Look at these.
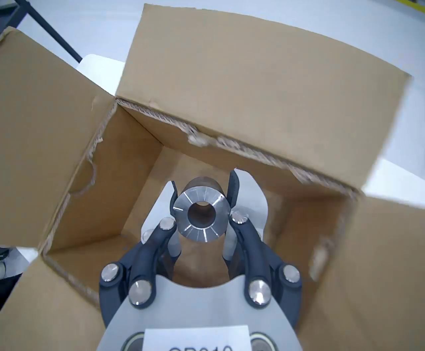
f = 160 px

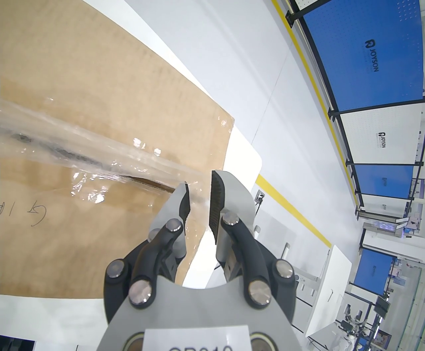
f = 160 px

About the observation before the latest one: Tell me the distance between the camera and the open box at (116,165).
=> 262 millimetres
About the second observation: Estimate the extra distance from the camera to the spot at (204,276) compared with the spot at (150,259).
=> 358 millimetres
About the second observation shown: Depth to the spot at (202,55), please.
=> 945 millimetres
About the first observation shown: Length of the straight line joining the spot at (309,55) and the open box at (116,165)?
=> 294 millimetres
